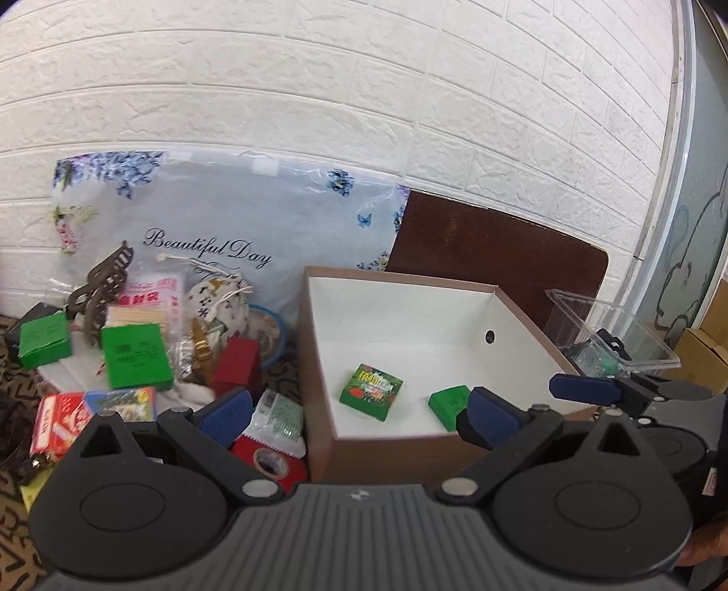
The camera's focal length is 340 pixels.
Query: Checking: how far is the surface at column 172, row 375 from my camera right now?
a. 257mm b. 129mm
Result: a
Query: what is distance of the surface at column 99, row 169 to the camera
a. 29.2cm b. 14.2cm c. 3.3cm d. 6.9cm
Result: a
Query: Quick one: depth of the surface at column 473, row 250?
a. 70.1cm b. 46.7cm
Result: b
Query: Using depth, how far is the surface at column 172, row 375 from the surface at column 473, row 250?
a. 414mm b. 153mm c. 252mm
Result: a
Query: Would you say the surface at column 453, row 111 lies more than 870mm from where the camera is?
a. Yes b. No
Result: b
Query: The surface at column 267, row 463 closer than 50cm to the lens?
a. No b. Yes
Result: b
